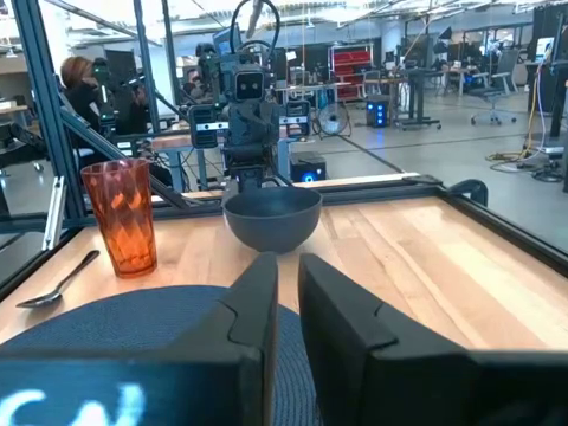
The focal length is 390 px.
Is it at most 20 centimetres in a straight line from the gripper's fingertips to the orange tumbler? Answer: no
With the orange tumbler as reference, answer right or left: where is the bowl near (279, 219) in the image? Answer: right
